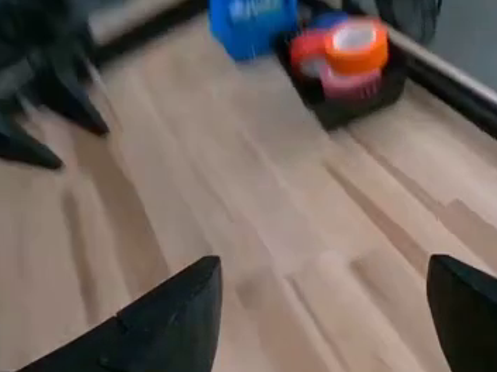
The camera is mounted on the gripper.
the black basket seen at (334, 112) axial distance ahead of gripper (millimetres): 362
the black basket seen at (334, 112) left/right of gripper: right
